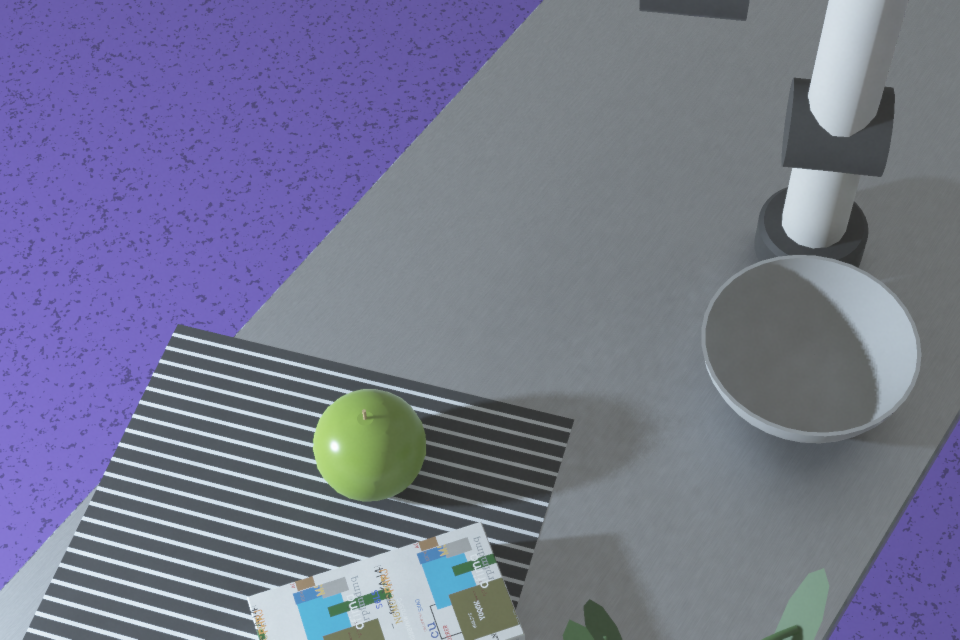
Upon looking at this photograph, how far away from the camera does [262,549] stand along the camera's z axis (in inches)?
44.03

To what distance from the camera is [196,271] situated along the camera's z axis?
7.251 feet

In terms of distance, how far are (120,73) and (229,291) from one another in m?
0.469

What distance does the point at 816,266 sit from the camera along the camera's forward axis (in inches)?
46.73

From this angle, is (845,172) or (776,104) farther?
(776,104)

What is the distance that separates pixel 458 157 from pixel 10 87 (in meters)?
1.327

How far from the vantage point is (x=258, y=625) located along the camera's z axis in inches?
41.14

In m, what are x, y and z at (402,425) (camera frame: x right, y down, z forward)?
(-0.054, 0.074, 1.095)

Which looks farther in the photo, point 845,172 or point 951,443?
point 951,443

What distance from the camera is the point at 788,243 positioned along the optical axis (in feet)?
3.991

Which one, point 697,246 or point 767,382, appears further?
point 697,246

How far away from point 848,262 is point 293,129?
4.269 ft

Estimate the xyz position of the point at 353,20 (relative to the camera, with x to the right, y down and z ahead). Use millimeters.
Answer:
(-201, -475, 2483)

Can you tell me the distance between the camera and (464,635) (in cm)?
103.7

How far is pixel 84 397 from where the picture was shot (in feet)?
6.877

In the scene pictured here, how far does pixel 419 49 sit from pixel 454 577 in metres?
1.507

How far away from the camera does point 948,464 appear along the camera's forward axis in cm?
200.2
